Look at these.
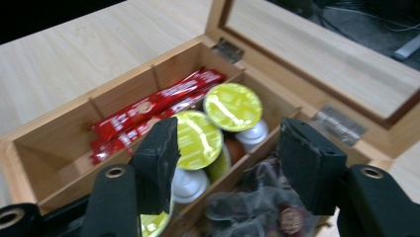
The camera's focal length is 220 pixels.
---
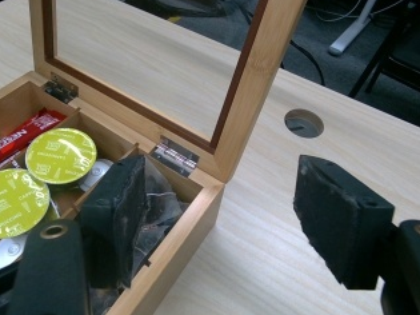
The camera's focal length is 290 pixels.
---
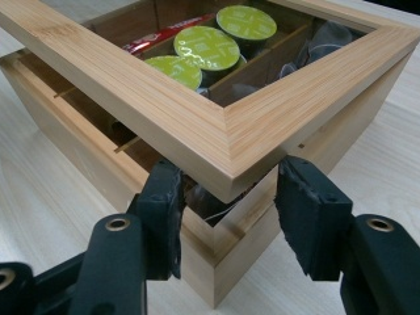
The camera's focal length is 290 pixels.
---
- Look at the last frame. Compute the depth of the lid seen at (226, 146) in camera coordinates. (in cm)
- approximately 8.4 cm
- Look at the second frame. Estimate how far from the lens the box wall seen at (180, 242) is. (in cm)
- approximately 19.5 cm
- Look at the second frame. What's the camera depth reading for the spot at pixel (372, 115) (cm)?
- approximately 39.4 cm
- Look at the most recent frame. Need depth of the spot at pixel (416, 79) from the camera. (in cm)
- approximately 31.8 cm
